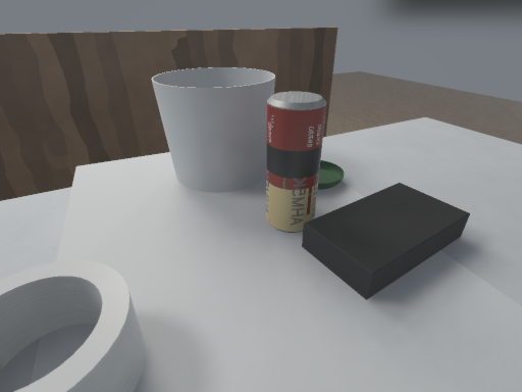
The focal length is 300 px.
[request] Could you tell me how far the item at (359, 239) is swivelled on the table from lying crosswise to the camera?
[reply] 34 degrees
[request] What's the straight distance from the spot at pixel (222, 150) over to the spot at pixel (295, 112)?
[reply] 5.2 inches
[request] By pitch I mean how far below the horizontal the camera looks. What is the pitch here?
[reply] 30 degrees
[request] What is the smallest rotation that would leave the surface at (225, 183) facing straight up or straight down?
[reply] 85 degrees
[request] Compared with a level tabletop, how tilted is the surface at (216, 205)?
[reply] 0 degrees
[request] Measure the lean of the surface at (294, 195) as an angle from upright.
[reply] 0 degrees
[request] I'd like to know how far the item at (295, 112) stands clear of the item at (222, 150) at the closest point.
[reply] 2.1 inches
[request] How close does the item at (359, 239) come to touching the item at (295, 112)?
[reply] 0.6 inches
